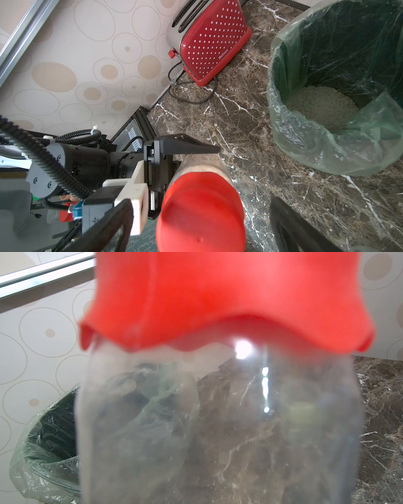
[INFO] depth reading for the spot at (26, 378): 46.0 centimetres
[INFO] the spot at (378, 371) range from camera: 48.9 centimetres
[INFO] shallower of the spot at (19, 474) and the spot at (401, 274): the spot at (19, 474)
